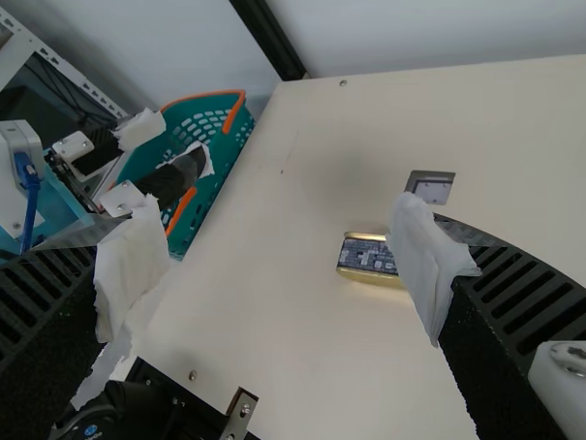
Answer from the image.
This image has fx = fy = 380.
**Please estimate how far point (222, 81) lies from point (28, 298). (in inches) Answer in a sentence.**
The real-world distance between point (222, 81) and point (28, 298) is approximately 38.3 in.

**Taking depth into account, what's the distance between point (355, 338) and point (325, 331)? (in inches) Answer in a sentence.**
Measured in 3D, the distance from point (355, 338) to point (325, 331) is 1.7 in.

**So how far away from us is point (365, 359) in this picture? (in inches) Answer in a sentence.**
The distance from the camera to point (365, 359) comes out to 17.5 in.

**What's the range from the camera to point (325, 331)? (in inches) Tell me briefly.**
The depth of point (325, 331) is 19.1 in.

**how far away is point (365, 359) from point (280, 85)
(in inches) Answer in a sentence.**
The real-world distance between point (280, 85) and point (365, 359) is approximately 23.0 in.

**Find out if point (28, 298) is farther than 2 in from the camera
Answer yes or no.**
yes

